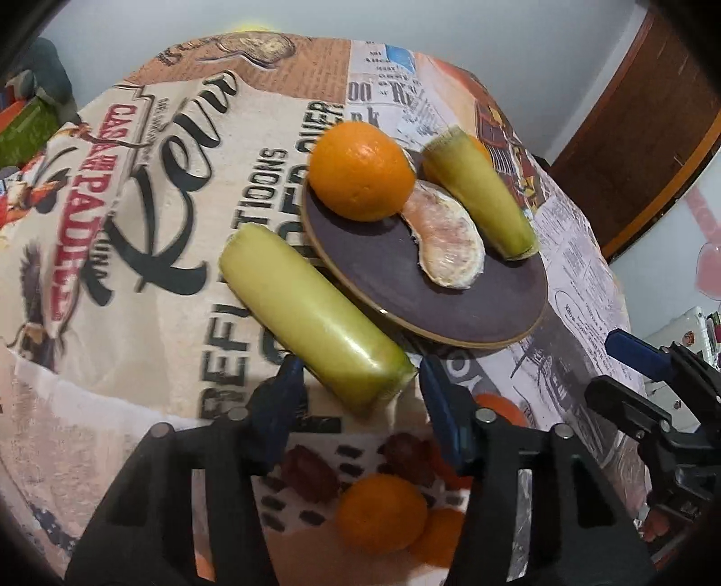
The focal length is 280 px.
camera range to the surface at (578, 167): 1393 millimeters
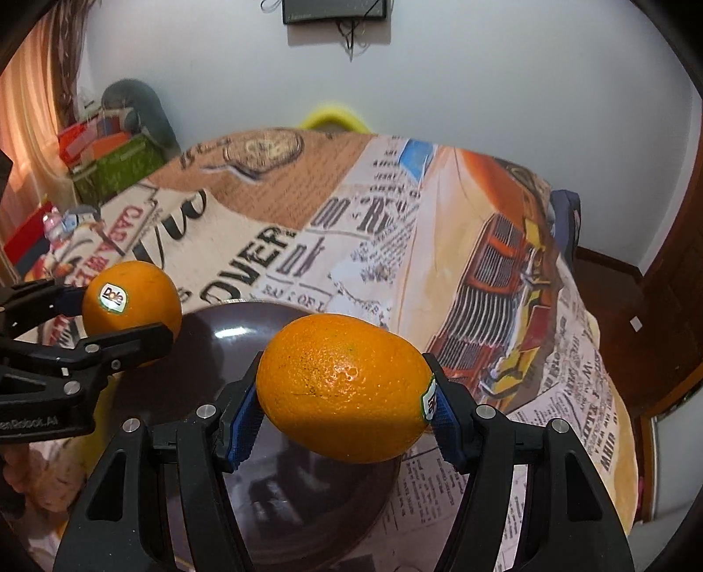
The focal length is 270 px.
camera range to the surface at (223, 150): 366 millimeters
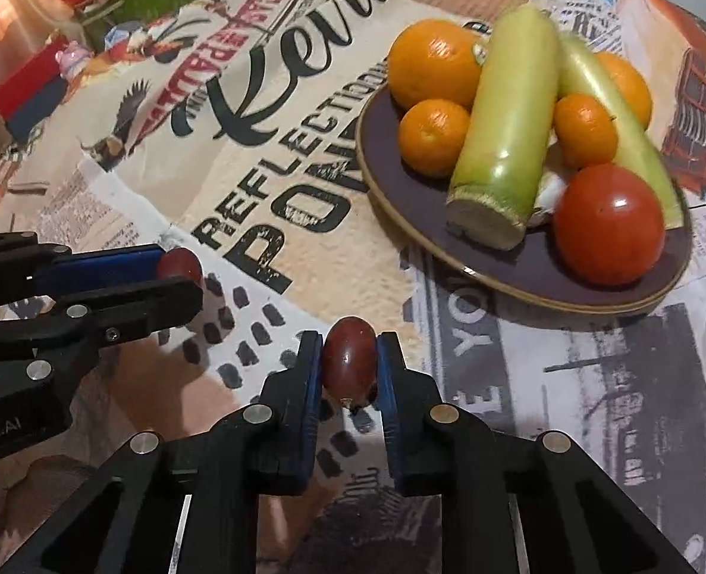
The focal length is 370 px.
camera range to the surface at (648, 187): 106 millimeters
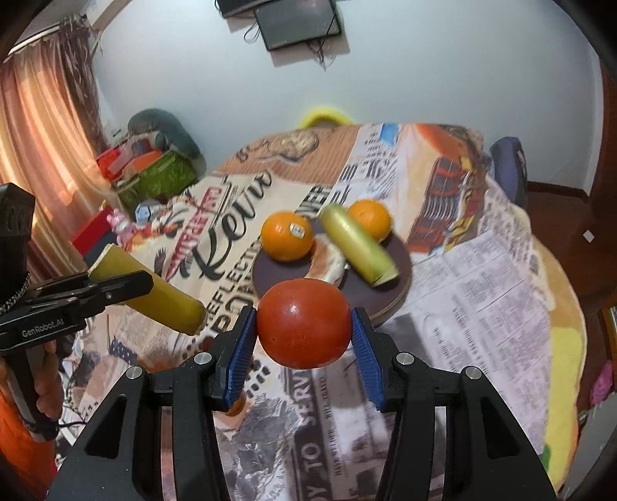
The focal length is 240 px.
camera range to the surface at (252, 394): 200 millimeters
